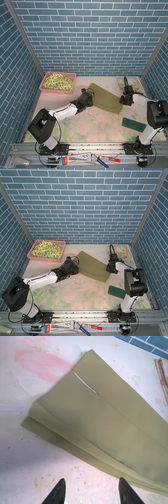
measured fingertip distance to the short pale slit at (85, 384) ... 20.0 cm.
